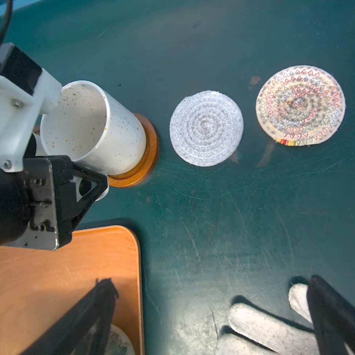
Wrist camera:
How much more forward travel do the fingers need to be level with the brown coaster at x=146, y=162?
roughly 21.3 cm
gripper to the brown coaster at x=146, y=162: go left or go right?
left
